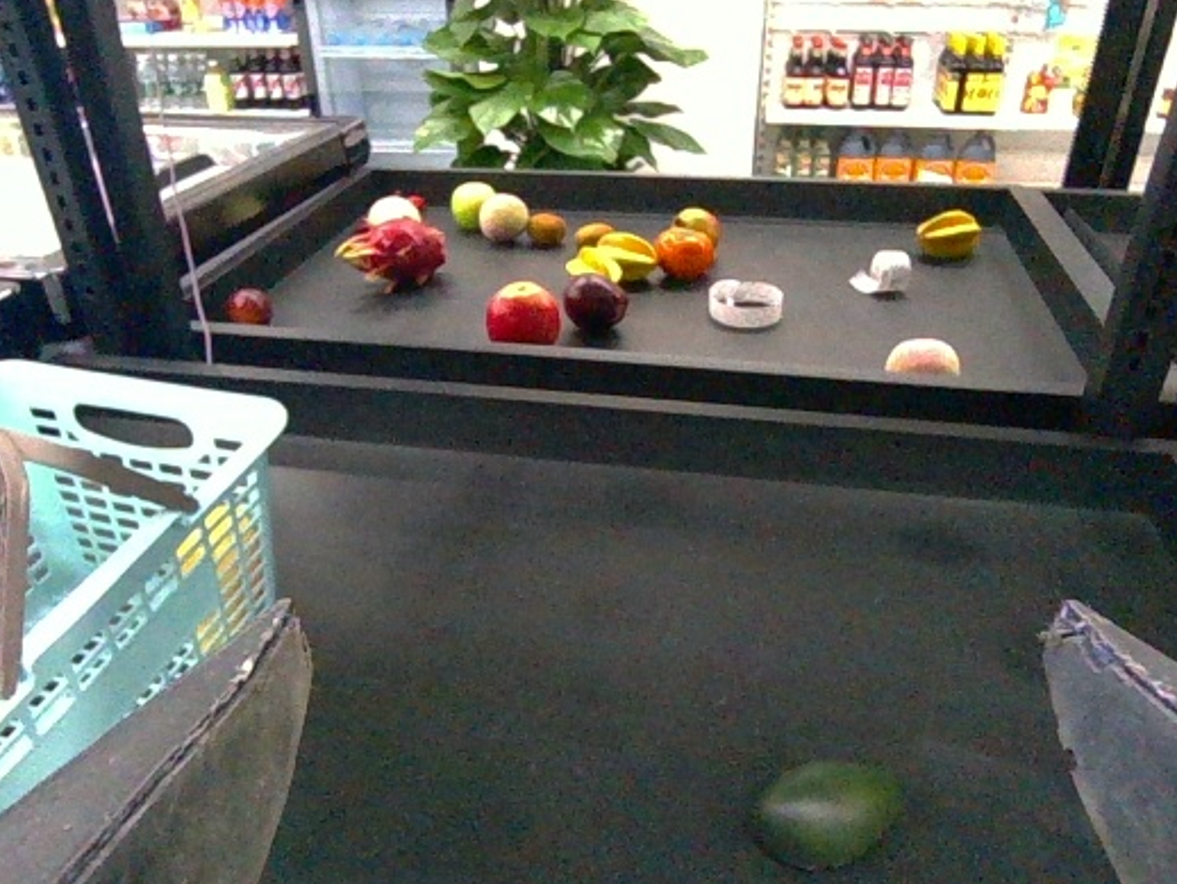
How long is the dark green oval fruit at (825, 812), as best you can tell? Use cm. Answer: 8.6
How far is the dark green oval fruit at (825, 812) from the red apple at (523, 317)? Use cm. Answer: 72.9
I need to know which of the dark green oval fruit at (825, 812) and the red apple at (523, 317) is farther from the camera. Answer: red apple
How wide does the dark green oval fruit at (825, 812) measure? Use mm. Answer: 58
